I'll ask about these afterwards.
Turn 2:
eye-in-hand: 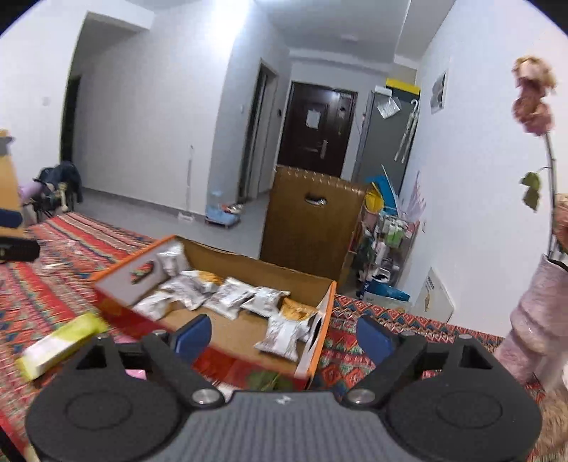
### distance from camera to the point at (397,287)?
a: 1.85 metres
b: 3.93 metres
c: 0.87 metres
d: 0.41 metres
a: 1.85 metres

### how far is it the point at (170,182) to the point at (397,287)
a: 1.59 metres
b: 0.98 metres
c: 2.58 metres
c: 2.58 metres

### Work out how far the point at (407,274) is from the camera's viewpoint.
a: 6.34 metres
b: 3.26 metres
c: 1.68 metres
c: 1.68 metres

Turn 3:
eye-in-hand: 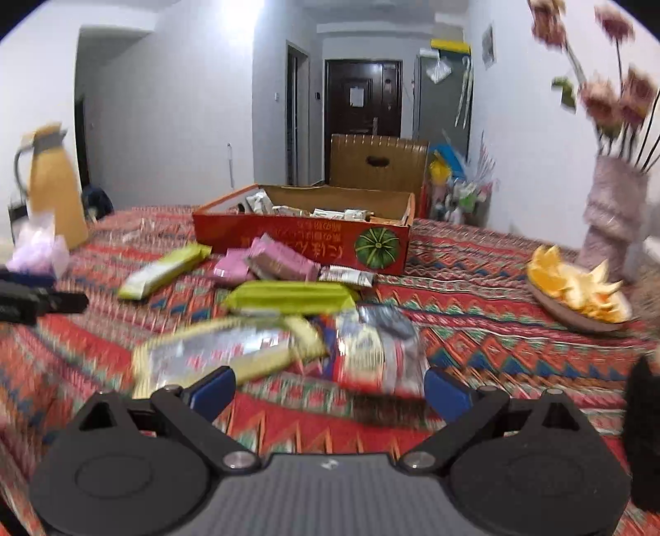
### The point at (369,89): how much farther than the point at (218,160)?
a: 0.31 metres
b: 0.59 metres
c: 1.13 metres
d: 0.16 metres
c: 1.13 metres

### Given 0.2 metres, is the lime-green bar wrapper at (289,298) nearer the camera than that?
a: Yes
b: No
b: No

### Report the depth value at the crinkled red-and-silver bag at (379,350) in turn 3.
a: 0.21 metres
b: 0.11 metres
a: 0.21 metres

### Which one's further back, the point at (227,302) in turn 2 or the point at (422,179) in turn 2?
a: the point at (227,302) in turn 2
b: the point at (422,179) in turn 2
b: the point at (422,179) in turn 2

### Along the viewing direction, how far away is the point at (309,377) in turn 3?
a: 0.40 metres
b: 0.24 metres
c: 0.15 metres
b: 0.24 metres

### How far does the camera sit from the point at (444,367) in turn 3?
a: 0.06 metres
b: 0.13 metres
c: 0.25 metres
c: 0.25 metres

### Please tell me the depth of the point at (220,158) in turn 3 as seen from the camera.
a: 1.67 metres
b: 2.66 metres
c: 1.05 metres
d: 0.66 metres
b: 2.66 metres

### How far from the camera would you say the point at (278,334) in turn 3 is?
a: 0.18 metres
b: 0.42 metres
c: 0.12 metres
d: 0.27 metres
d: 0.27 metres

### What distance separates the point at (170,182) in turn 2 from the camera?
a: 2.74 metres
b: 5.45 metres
a: 2.74 metres

